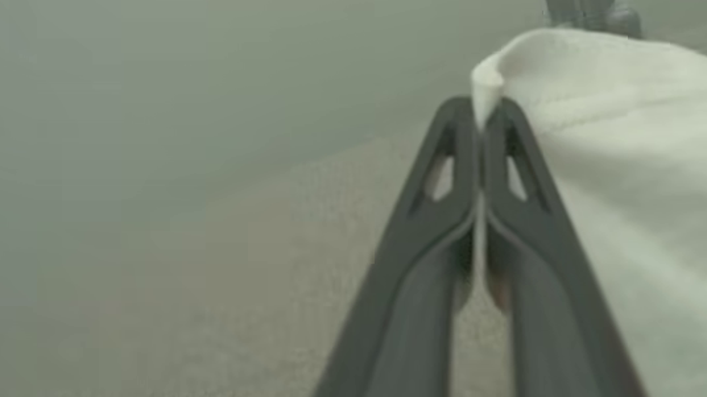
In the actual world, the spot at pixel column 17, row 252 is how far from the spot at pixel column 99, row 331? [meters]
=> 0.504 m
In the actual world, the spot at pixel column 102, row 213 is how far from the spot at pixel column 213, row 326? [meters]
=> 0.502 m
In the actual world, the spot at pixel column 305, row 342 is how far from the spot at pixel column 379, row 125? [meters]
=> 0.468 m
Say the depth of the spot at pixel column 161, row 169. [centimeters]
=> 76.5 cm
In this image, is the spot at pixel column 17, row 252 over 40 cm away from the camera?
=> yes
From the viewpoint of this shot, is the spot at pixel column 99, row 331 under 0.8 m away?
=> yes
